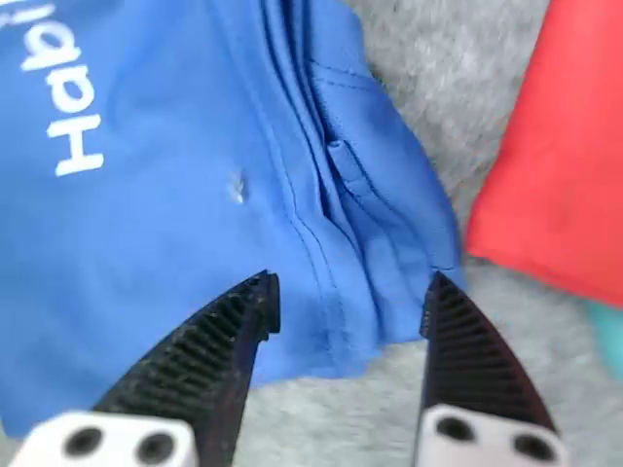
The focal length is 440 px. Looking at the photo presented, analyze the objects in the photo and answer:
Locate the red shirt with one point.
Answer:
(555,164)

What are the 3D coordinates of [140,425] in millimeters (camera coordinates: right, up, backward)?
(-28, -33, -75)

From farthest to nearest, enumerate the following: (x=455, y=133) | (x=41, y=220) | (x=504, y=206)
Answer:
(x=41, y=220)
(x=455, y=133)
(x=504, y=206)

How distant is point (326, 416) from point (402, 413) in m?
0.032

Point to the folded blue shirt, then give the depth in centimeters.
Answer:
(164, 214), 16.8 centimeters

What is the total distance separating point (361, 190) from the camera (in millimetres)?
149

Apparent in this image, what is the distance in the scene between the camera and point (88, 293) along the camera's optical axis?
179 mm

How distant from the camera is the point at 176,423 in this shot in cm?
7.6

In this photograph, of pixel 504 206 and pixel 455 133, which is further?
pixel 455 133

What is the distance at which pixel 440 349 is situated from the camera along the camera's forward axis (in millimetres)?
98

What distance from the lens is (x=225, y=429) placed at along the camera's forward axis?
9.1 centimetres

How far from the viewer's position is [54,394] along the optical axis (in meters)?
0.194

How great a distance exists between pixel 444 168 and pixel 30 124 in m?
0.151

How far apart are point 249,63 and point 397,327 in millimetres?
107

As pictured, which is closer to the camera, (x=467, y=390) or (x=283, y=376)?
(x=467, y=390)

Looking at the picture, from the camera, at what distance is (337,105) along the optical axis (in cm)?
14.2

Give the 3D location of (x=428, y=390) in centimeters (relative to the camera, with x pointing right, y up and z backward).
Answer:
(2.4, -3.2, -8.7)

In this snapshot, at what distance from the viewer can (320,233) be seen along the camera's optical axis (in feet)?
0.511

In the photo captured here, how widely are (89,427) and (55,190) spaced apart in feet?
0.398
